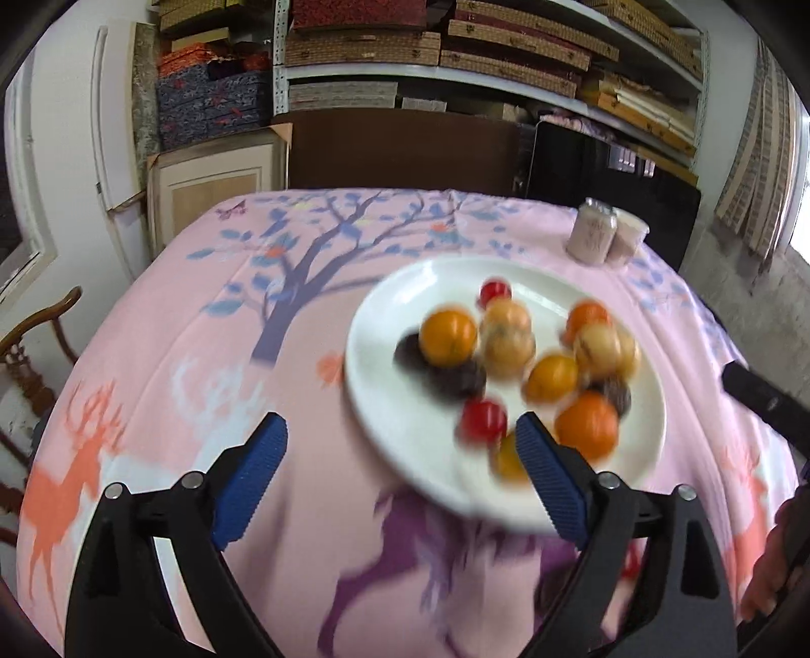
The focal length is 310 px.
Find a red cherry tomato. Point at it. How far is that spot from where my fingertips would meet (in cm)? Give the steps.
Where the fingertips would meet: at (399, 414), depth: about 13.1 cm
Red cherry tomato: at (482, 425), depth: about 17.0 cm
Forward = object depth - fingertip depth = 17.0 - 13.1 = 3.9 cm
Right of the fingertips: about 4.8 cm
Down from the fingertips: about 1.9 cm
Distance = sqrt(forward^2 + right^2 + down^2) = sqrt(3.9^2 + 4.8^2 + 1.9^2) = 6.5 cm
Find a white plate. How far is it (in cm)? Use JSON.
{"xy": [403, 419], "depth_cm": 19.4}
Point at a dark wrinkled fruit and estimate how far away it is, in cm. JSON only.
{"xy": [614, 389], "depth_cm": 19.0}
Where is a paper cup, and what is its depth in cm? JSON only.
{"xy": [631, 232], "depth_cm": 35.7}
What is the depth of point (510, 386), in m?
0.221
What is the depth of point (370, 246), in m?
0.369
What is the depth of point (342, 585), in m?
0.122
